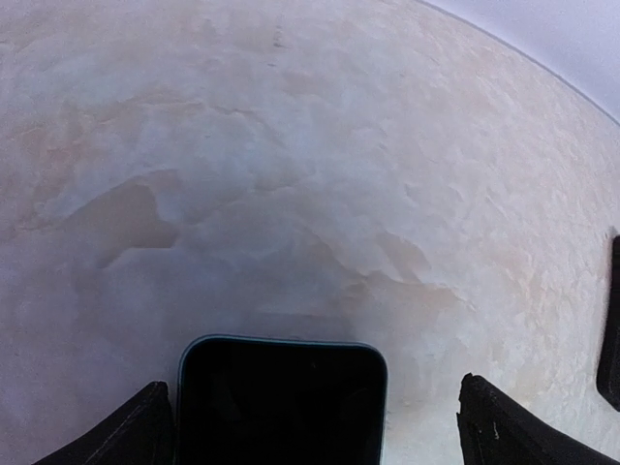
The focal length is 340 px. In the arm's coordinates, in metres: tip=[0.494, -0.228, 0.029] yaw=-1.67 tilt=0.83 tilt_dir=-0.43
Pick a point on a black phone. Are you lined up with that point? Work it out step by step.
Black phone: at (263, 401)
Spot straight below the gripper: (306, 398)
Error right in the picture ~ -0.014 m
Error up in the picture ~ 0.000 m
Picture right, in the arm's axes = (cos(yaw), sin(yaw)) = (cos(-1.67), sin(-1.67)) = (-0.099, -0.995)
Picture up, in the arm's axes = (-sin(yaw), cos(yaw)) = (0.995, -0.099)
Move = error right * picture right + error up * picture up = -0.014 * (-0.099, -0.995) + 0.000 * (0.995, -0.099) = (0.001, 0.014) m
Target = tip + move = (0.494, -0.228) + (0.001, 0.014) = (0.495, -0.214) m
Distance to move = sqrt(0.001**2 + 0.014**2) = 0.014 m
Lined up (within 0.02 m)? 0.014 < 0.02, so yes
